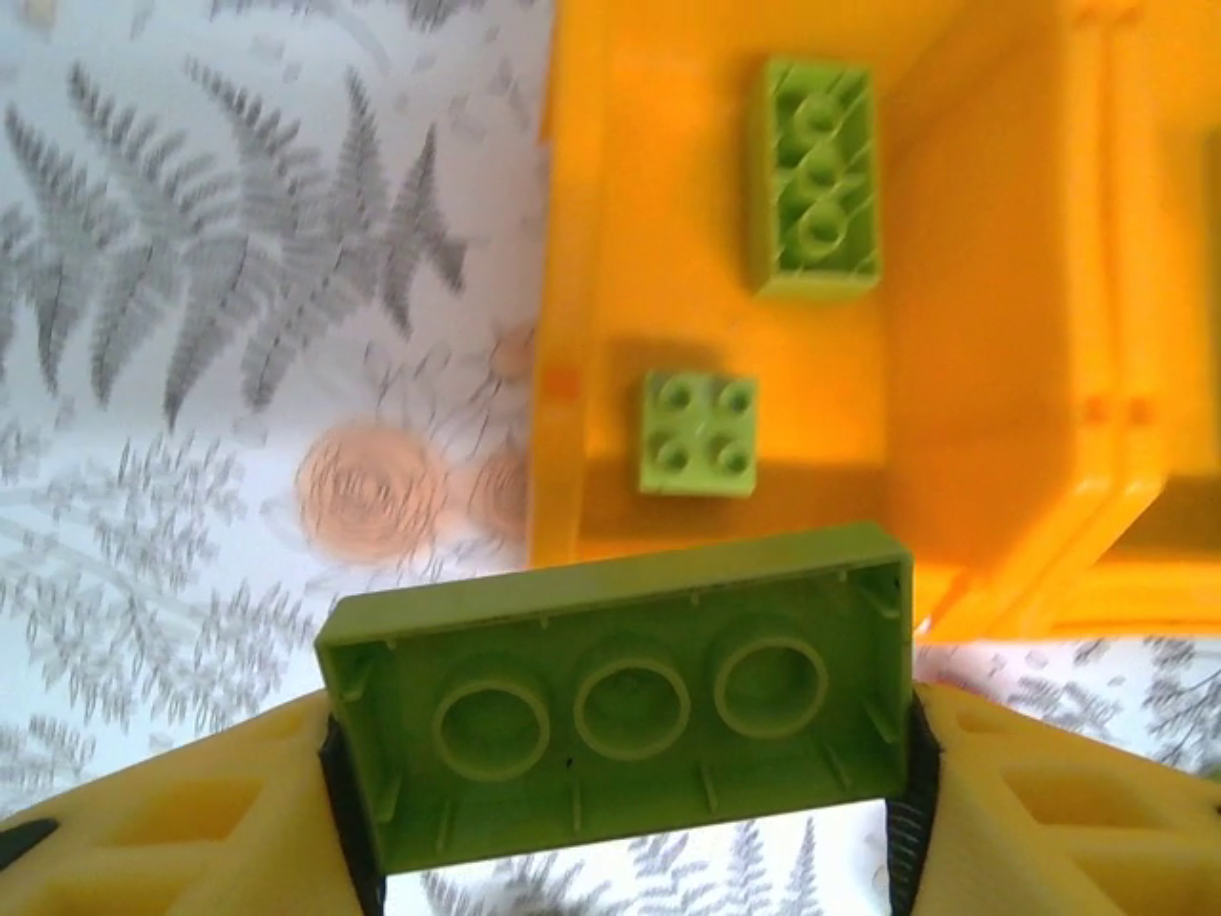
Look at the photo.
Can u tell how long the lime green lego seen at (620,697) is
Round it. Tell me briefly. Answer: Probably 6 cm.
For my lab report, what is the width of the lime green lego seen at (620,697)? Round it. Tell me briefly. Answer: Approximately 3 cm.
